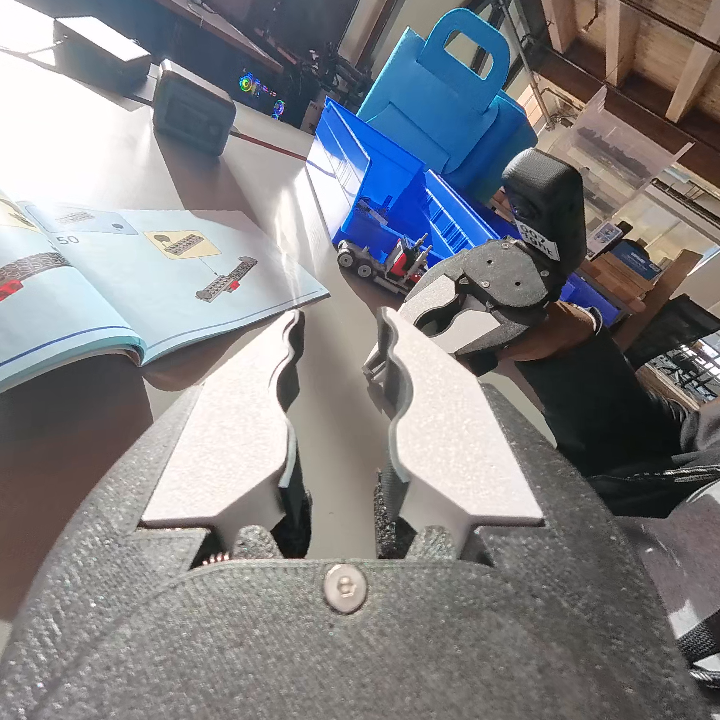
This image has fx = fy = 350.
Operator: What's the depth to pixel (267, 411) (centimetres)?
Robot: Approx. 8.5 centimetres
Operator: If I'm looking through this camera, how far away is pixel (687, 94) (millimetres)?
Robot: Approx. 4950 millimetres
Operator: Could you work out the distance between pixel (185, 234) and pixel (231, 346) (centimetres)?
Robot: Approx. 11.6 centimetres
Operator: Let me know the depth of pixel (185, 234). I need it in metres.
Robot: Approx. 0.269 metres
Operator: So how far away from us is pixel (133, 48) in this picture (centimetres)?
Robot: Approx. 42.3 centimetres
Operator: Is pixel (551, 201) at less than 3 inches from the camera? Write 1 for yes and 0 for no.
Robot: 0
